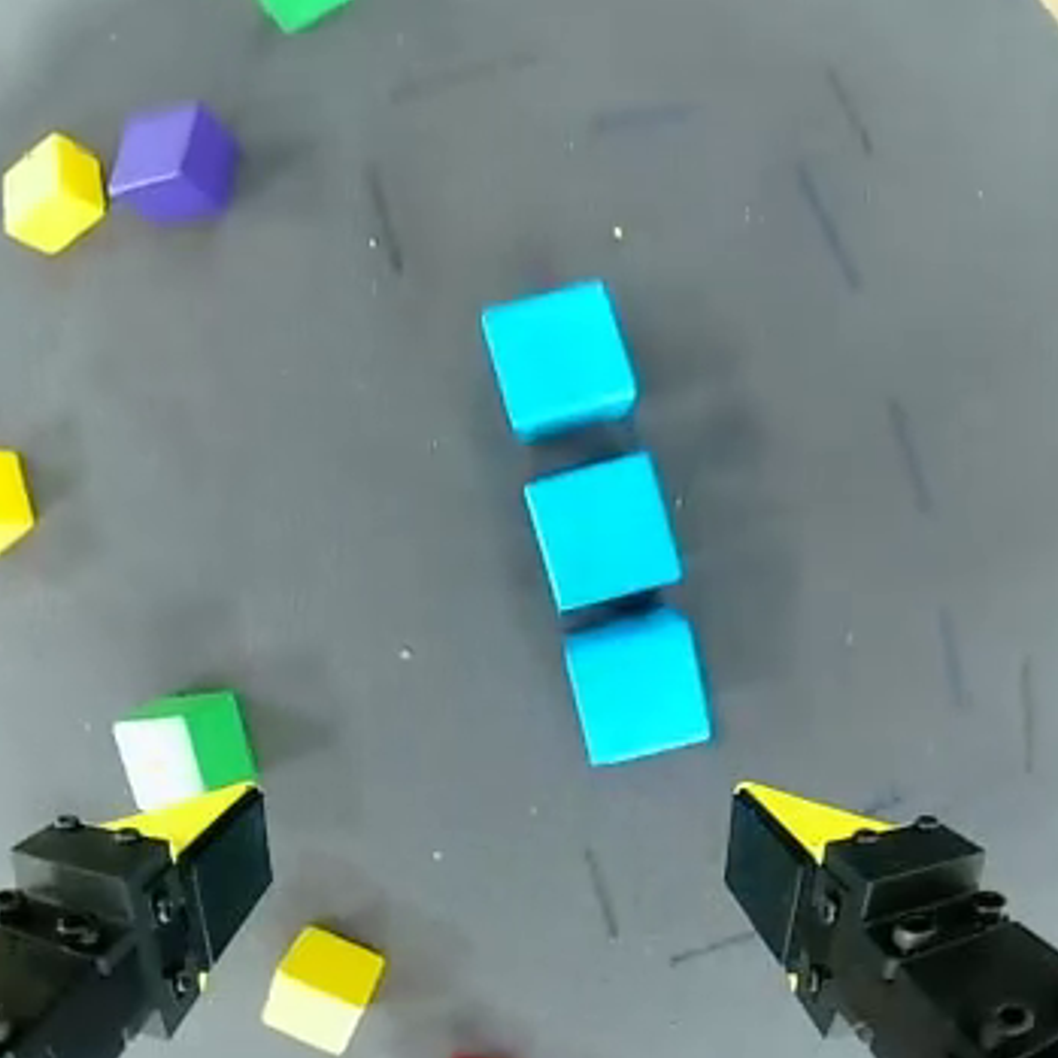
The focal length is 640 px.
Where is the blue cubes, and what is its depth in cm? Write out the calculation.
Position in the image: (598, 529)
Endpoints: (586, 468), (622, 599)
Size in the image = sqrt((622 - 586)**2 + (599 - 468)**2) = 136 px
Actual size ~ 3.1 cm
Depth = focal length * actual size / size in the image = 640 * 3.1 / 136 = 14.6 cm
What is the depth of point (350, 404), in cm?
17.6
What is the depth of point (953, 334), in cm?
16.0
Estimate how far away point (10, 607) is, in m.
0.192
